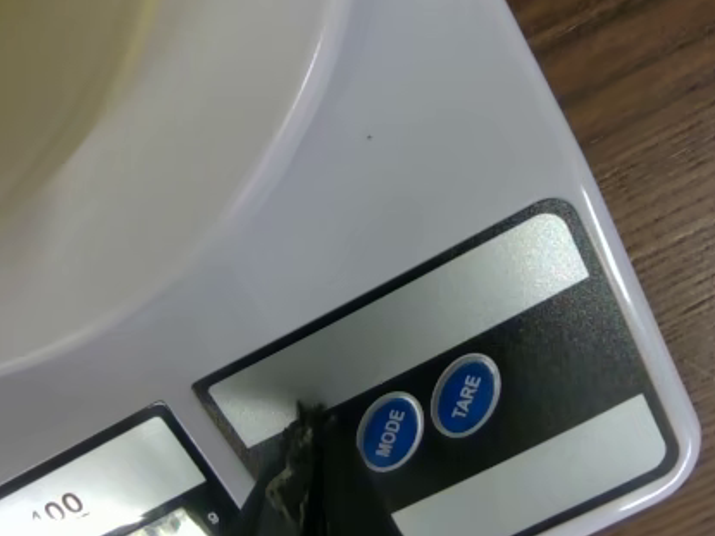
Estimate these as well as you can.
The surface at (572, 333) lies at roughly 9.5 cm from the camera.
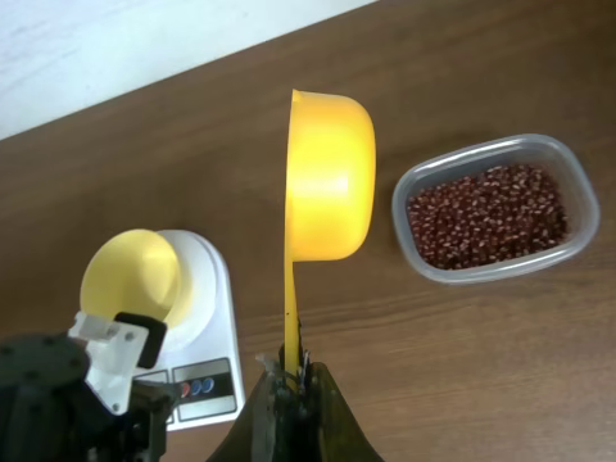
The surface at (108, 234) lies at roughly 56.0 cm from the camera.
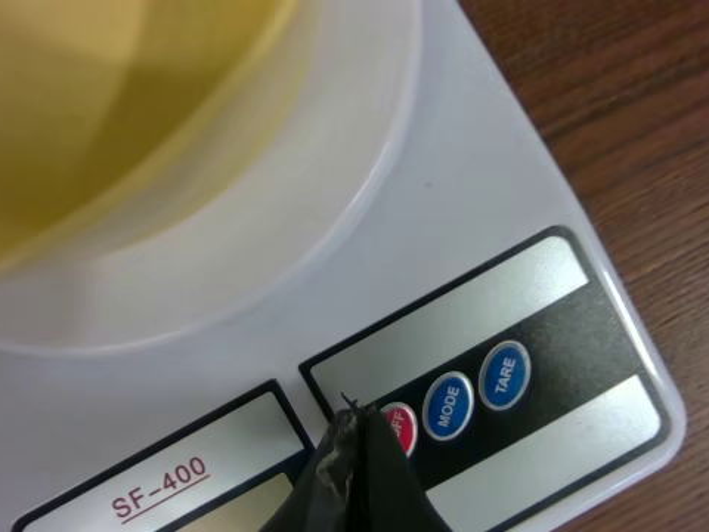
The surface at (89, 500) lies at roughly 10.8 cm from the camera.
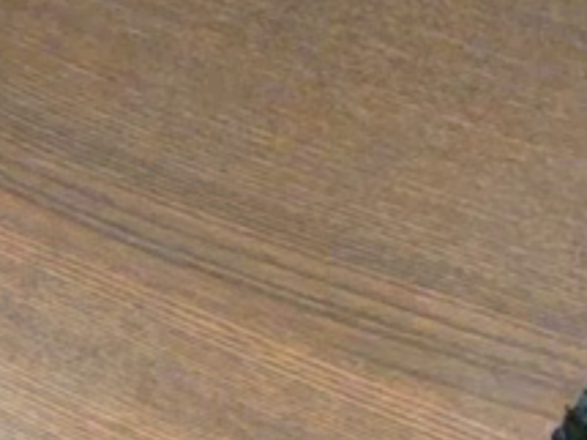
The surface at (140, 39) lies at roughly 35.7 cm from the camera.
